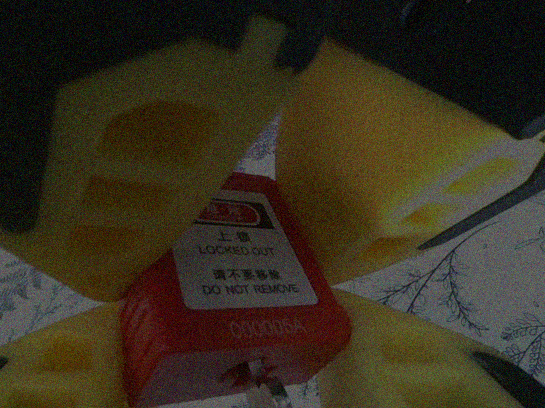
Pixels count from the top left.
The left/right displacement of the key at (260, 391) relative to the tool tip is 0.3 cm to the right.
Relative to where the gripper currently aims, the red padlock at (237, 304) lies 0.1 cm to the left and 2.3 cm up.
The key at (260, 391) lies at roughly 6.6 cm from the camera.
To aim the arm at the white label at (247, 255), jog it 0.1 cm to the right and 2.4 cm up.
